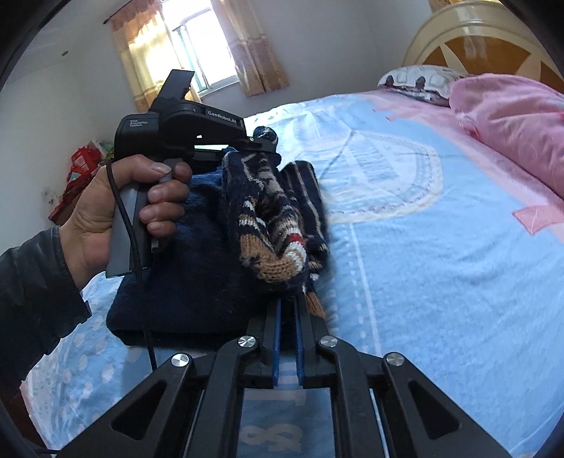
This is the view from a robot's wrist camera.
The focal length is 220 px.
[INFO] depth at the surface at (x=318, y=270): 18.2 cm
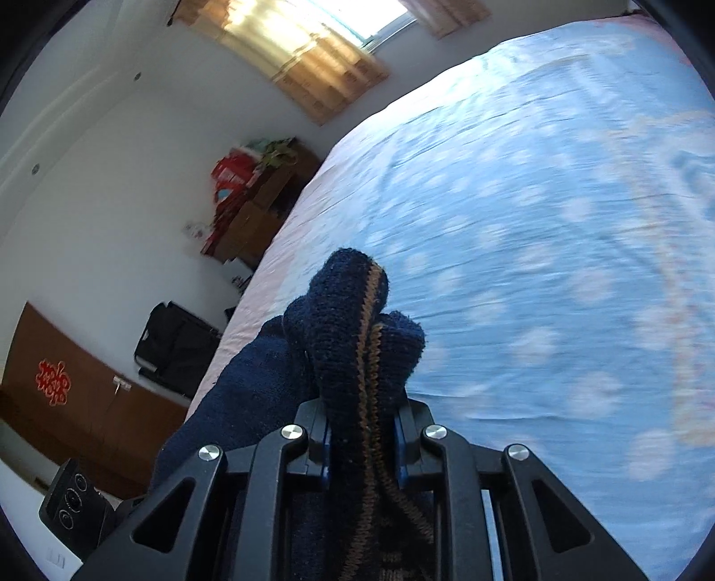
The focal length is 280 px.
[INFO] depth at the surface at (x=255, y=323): 55.2 cm
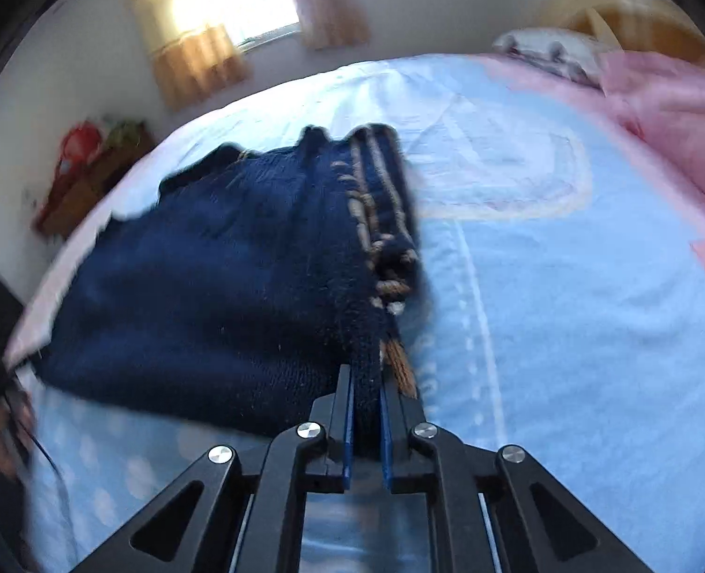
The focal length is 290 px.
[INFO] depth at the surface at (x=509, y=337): 11.3 cm
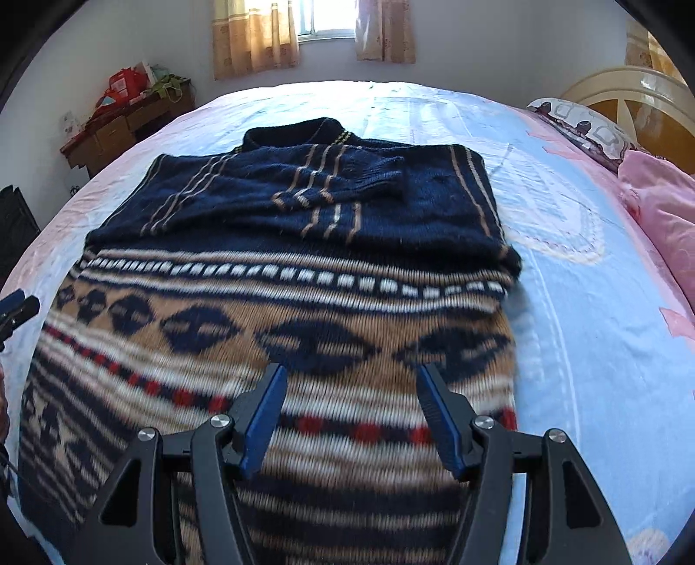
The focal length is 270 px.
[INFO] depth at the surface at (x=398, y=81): 142.6 cm
